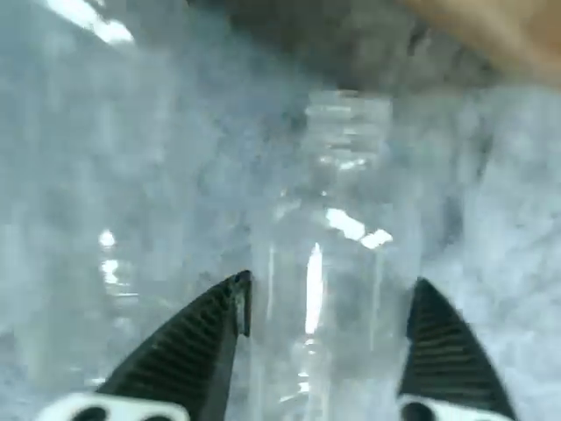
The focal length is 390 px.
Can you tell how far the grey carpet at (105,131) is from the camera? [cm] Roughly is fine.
11
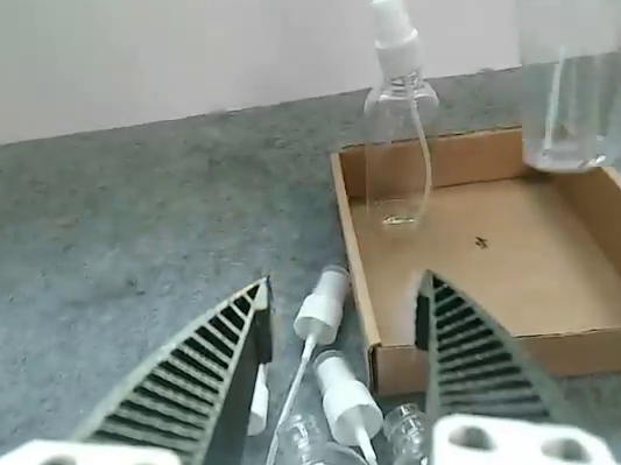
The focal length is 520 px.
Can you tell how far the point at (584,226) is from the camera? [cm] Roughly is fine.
32
